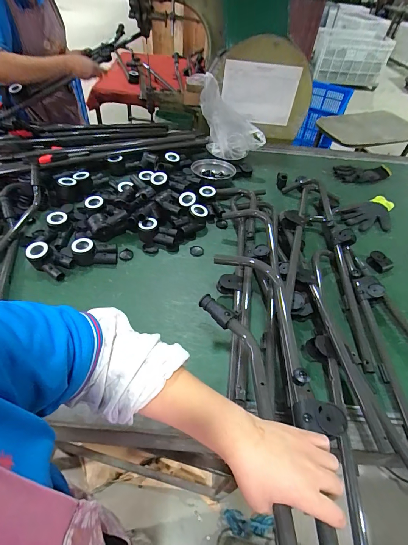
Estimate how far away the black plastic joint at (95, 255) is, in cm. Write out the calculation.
Edge pixels: (71, 251), (117, 251)
True size ≈ 11.1 cm
Size in the image = 117 − 71 = 46 px
Focal length ≈ 300 px
Distance = focal length × true size ÷ size in the image = 300 × 11.1 ÷ 46 = 72.4 cm
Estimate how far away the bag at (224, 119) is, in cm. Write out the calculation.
Edge pixels: (188, 77), (253, 151)
True size ≈ 33.4 cm
Size in the image = √((253 − 188)² + (151 − 77)²) = 98 px
Distance = focal length × true size ÷ size in the image = 300 × 33.4 ÷ 98 = 102.2 cm
